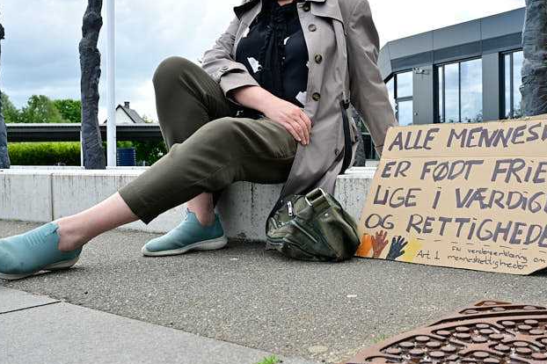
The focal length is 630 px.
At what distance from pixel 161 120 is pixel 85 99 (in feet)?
23.0

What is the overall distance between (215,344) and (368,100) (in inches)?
72.2

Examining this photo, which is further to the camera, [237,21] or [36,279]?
[237,21]

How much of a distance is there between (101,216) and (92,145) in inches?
299

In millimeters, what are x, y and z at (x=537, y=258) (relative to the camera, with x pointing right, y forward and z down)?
(1066, 2438, 308)

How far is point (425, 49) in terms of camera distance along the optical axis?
69.6 ft

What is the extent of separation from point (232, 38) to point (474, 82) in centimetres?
1784

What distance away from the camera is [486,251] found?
102 inches

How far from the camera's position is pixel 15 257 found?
8.47 feet

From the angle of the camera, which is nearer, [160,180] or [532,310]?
[532,310]

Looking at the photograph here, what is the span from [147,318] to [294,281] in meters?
0.65

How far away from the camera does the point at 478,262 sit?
2601 mm

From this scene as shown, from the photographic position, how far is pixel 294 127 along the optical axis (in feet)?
9.41

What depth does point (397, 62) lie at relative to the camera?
22661 mm

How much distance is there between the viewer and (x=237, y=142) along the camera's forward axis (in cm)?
275

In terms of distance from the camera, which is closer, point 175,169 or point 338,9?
point 175,169

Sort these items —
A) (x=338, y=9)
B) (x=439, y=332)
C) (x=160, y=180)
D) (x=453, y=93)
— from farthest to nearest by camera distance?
(x=453, y=93) → (x=338, y=9) → (x=160, y=180) → (x=439, y=332)

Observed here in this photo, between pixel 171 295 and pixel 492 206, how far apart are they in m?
1.42

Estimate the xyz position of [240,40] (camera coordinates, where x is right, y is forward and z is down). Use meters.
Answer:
(-0.17, 3.24, -0.73)

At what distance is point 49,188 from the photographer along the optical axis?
5.37 metres

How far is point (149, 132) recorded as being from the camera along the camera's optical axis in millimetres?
24341

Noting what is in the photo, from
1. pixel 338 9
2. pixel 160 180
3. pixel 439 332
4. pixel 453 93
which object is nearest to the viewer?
pixel 439 332

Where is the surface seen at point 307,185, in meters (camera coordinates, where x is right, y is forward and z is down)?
(0.17, 3.06, 0.01)
